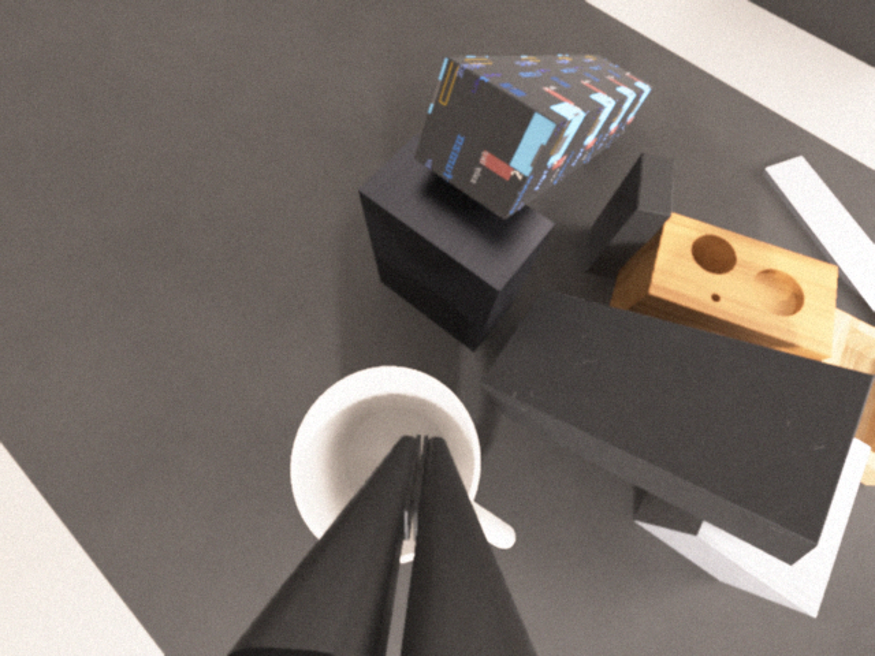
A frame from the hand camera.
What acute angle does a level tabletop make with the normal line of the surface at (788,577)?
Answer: approx. 90 degrees
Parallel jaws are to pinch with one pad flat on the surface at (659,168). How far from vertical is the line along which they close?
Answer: approx. 0 degrees
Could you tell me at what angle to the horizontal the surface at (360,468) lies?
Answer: approx. 0 degrees
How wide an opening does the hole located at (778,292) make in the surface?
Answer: approx. 3 centimetres
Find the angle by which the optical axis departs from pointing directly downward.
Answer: approx. 19 degrees
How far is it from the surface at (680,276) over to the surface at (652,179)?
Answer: approx. 5 centimetres
